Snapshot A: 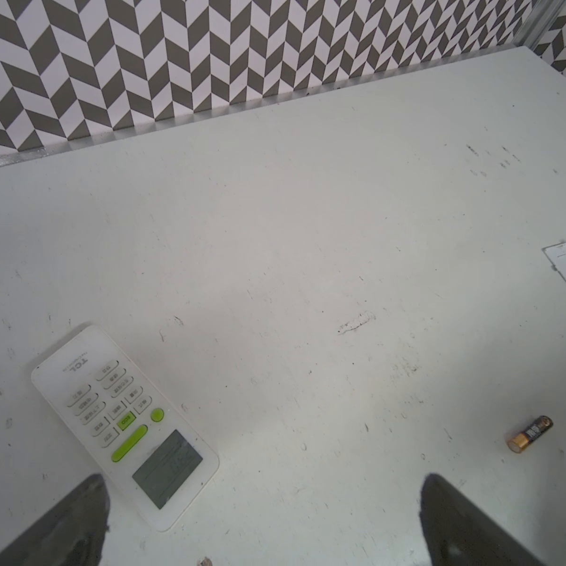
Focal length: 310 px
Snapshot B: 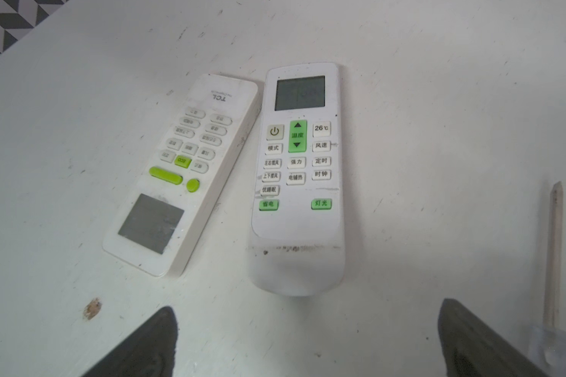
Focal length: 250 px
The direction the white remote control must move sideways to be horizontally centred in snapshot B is right.
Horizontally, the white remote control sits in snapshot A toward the left.
